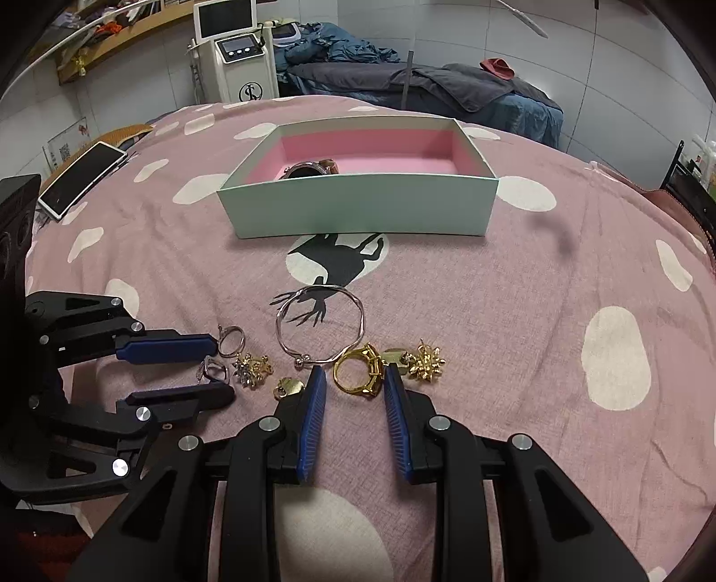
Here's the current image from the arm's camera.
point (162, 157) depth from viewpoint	349 mm
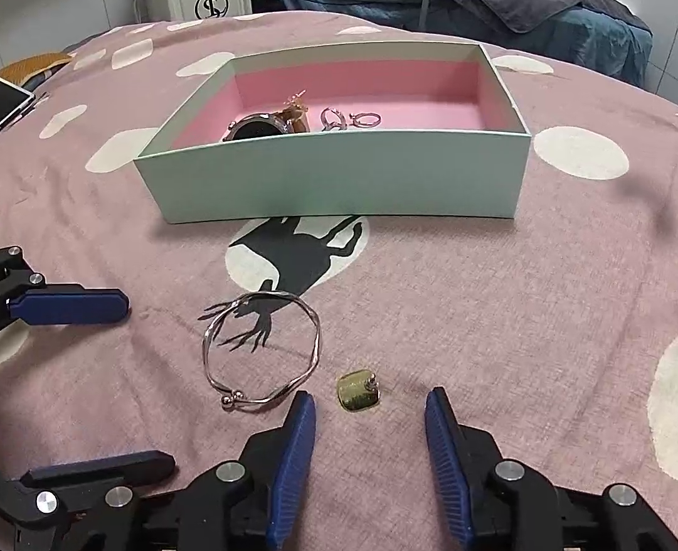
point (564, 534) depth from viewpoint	56 mm
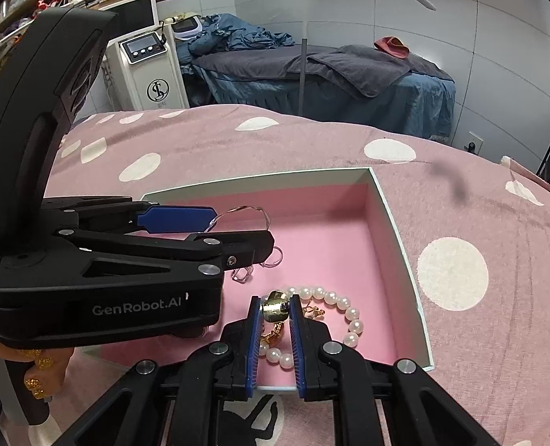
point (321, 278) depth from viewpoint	170 mm
